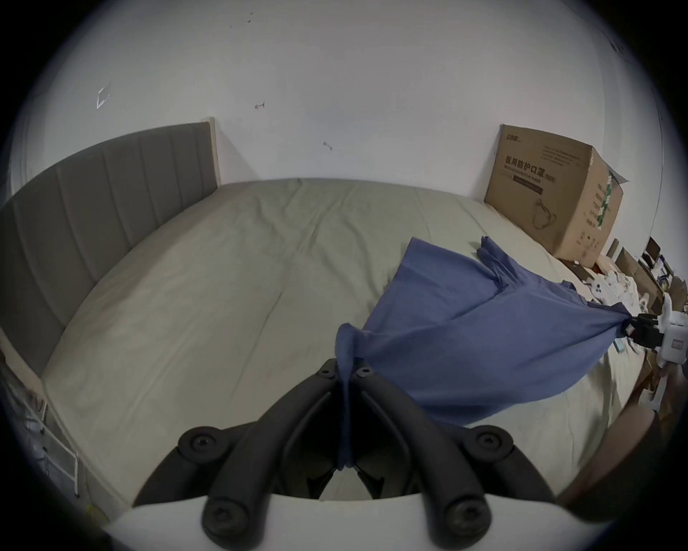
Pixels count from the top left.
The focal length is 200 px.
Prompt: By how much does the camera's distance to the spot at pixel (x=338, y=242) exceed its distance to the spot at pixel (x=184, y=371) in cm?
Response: 24.2 cm

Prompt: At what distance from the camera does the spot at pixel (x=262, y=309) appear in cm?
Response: 26.7 cm

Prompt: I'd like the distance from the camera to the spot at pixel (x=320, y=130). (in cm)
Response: 79.4 cm

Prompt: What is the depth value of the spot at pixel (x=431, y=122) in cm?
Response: 75.2 cm

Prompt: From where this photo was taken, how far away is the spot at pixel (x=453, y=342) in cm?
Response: 22.8 cm

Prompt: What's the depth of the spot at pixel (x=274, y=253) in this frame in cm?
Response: 37.6 cm

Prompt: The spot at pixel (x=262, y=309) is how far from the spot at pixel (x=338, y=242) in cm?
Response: 21.7 cm

